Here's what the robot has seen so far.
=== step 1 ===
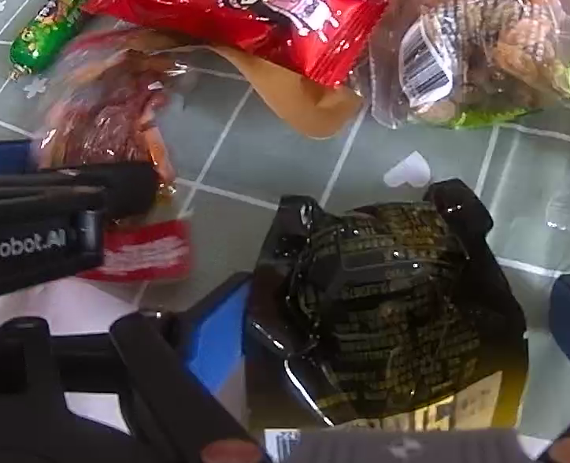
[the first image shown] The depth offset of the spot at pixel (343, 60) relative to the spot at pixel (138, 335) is seventy-eight millimetres.
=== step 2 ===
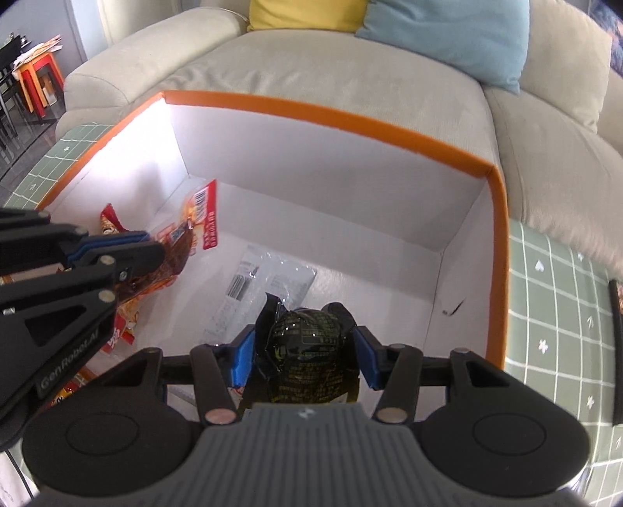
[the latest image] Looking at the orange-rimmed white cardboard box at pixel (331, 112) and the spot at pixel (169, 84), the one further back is the spot at pixel (169, 84).
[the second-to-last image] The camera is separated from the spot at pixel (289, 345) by one hundred twenty-six millimetres.
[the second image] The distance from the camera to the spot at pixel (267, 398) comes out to one hundred twenty-one millimetres.
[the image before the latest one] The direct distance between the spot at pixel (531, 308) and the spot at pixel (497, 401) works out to forty-two millimetres.
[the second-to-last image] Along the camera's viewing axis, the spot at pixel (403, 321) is one hundred twenty-nine millimetres out.
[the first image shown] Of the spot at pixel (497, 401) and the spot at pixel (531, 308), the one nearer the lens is the spot at pixel (497, 401).
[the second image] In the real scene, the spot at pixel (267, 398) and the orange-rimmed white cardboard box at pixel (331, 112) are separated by one hundred eighty-one millimetres, point to point.
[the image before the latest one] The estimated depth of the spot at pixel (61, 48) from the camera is two hundred sixty-one millimetres.
